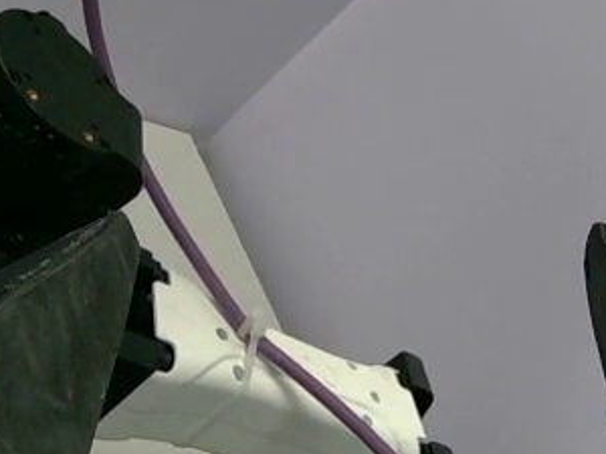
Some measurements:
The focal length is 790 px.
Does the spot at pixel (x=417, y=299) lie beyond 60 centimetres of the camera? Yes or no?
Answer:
Yes
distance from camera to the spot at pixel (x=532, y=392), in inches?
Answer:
37.4 inches
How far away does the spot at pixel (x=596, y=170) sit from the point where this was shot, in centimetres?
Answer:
93.3 centimetres
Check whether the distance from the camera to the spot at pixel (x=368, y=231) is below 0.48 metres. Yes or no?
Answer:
No
